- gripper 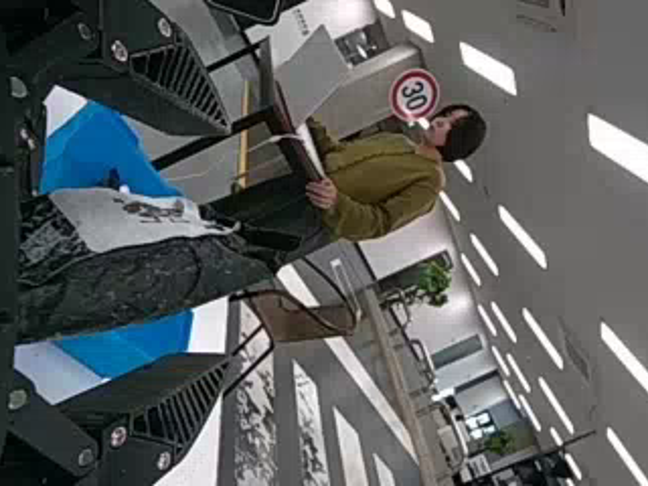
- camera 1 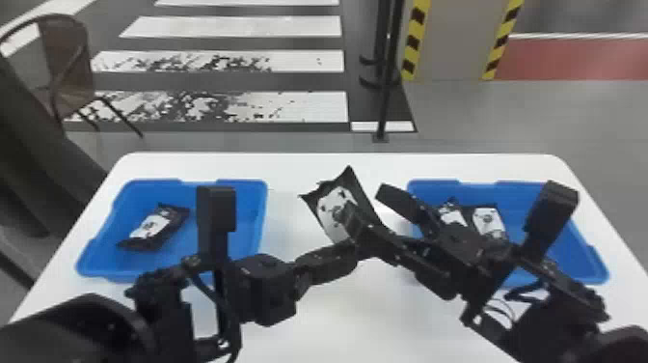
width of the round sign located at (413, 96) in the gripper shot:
0.45 m
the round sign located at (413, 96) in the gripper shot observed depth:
3.87 m
